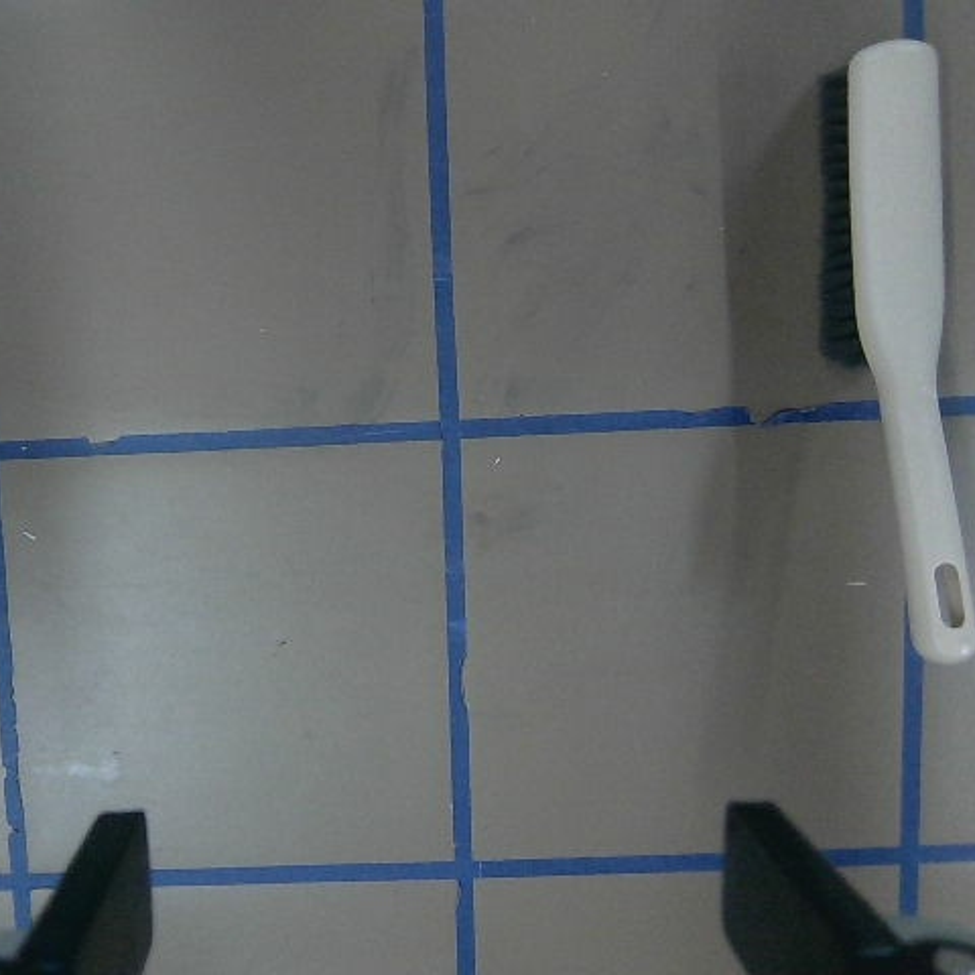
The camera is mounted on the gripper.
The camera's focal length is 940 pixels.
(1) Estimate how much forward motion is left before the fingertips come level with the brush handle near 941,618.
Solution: about 24.2 centimetres
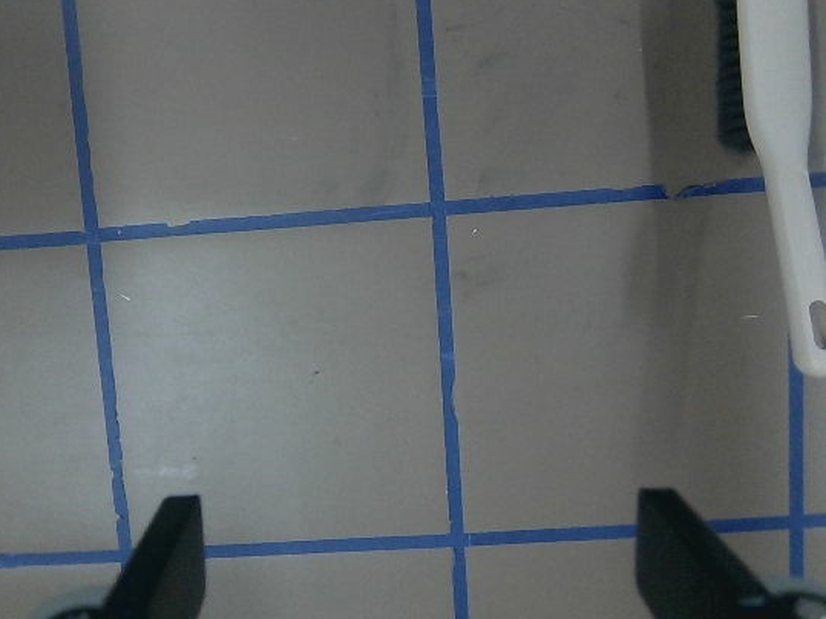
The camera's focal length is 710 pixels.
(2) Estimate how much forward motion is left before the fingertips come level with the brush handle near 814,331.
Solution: about 24.0 centimetres
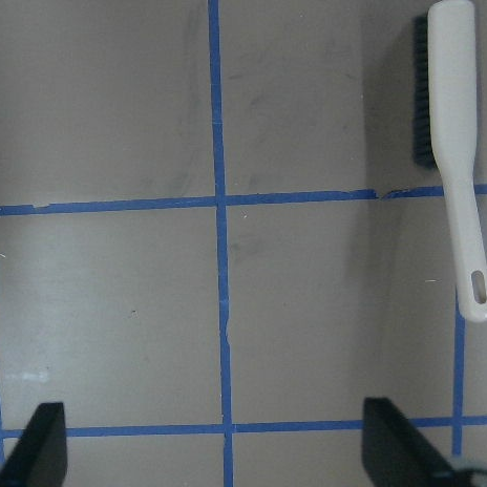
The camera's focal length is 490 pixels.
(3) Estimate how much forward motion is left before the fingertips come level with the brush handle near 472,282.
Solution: about 24.6 centimetres
